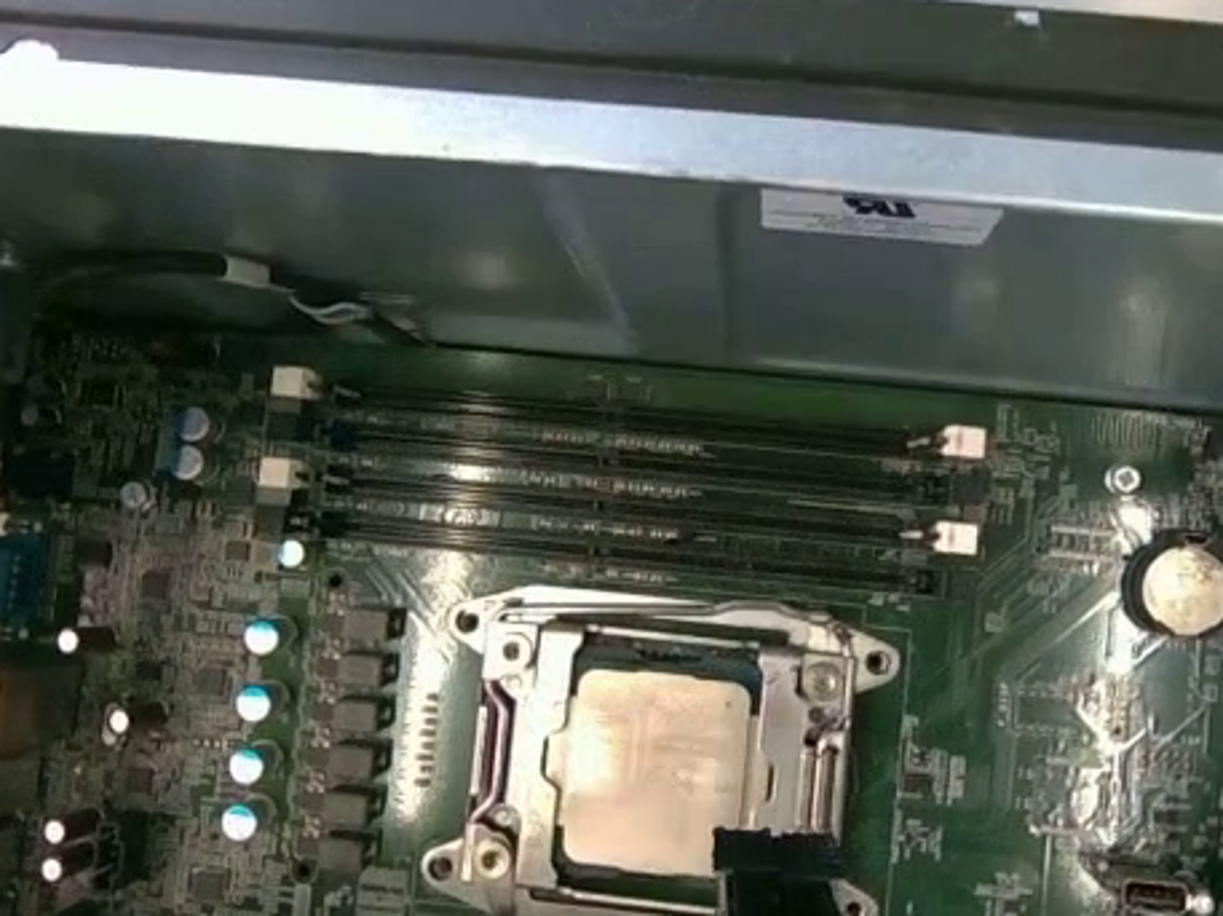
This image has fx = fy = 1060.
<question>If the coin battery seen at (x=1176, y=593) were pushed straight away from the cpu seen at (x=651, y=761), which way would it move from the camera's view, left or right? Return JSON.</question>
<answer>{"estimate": "right"}</answer>
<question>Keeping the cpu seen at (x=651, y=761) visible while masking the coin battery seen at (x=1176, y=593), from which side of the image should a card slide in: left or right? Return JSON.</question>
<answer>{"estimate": "right"}</answer>
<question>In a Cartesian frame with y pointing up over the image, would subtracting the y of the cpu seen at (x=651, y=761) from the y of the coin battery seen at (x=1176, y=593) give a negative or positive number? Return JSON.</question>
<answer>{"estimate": "positive"}</answer>
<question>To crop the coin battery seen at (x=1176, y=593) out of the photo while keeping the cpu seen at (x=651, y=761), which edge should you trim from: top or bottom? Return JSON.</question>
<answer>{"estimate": "top"}</answer>
